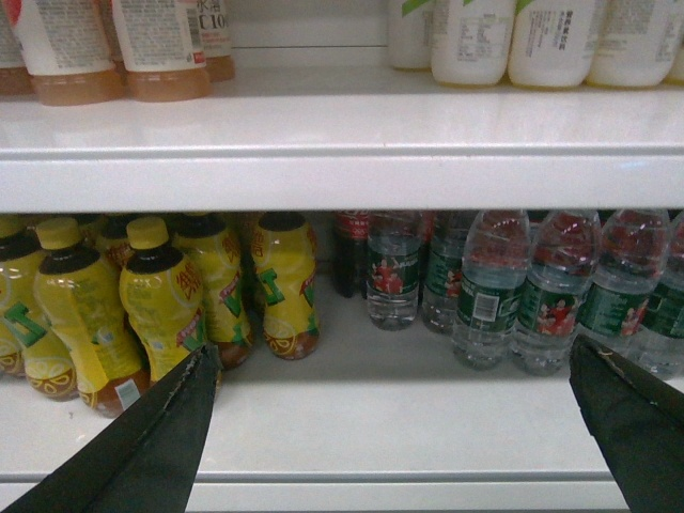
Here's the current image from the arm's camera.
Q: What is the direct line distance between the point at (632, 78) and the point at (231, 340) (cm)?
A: 44.9 centimeters
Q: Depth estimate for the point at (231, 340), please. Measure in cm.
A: 46.9 centimeters
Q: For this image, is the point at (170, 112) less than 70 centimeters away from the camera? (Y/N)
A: Y
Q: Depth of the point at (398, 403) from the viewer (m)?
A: 0.453 meters
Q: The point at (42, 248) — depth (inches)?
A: 15.2 inches
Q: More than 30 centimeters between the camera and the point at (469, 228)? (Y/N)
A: Y
